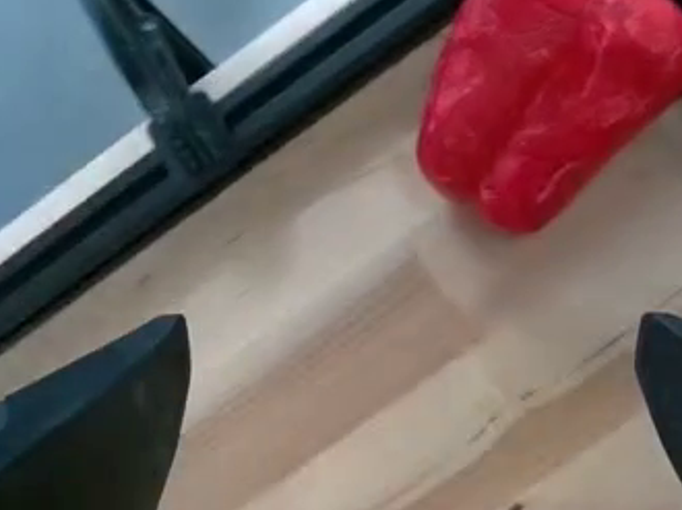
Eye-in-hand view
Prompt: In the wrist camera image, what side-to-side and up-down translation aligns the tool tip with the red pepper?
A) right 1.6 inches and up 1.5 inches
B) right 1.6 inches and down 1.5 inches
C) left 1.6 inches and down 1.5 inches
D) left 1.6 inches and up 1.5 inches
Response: A)

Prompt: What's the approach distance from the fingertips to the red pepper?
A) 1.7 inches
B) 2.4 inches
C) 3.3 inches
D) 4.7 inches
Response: C)

